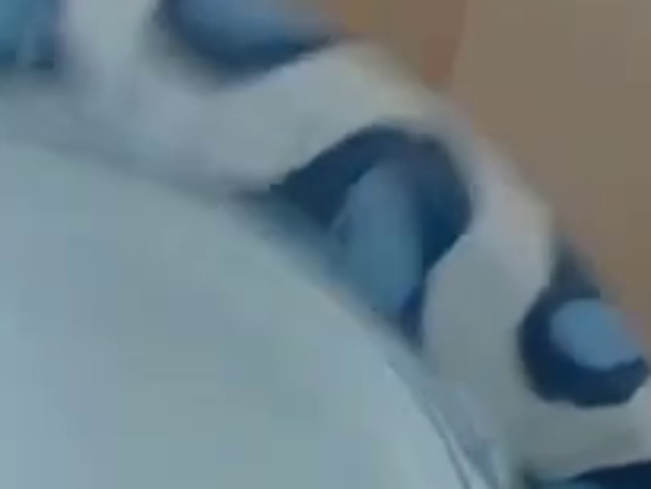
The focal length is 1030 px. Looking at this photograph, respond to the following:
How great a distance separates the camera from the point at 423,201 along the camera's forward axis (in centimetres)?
8.5

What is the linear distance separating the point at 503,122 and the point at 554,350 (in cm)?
4.1

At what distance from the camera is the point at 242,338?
125 millimetres

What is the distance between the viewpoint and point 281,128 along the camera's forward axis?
8.6 centimetres

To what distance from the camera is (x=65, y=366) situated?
0.132 m

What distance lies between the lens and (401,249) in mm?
86

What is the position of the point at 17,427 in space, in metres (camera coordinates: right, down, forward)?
(-0.038, 0.023, 0.136)

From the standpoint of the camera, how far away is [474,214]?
0.085 meters

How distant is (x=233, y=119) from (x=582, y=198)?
5.0 centimetres

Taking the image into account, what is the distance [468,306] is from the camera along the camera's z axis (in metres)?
0.086

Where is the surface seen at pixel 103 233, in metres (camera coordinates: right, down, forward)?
(-0.024, -0.001, 0.124)

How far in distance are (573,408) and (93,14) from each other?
0.163 feet

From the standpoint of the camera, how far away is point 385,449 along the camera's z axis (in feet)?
0.411

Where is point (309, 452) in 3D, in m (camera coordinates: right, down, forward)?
(-0.002, 0.026, 0.129)

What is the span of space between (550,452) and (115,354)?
0.060 meters

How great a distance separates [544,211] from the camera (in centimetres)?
12.1

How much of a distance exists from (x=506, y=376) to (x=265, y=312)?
0.136 feet

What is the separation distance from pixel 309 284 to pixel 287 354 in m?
0.010
